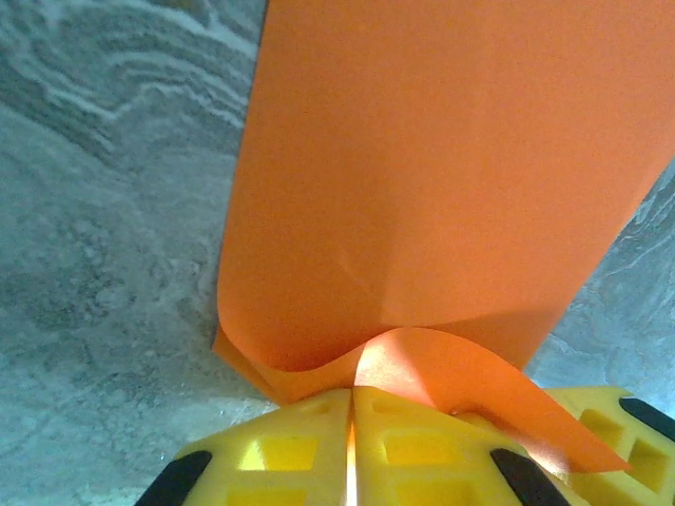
State whether the orange sheet at (x=448, y=157) appears left or right of the gripper.
Answer: Right
The orange sheet at (x=448, y=157): does the gripper go up or down in its camera picture to point straight at it?
Answer: Up
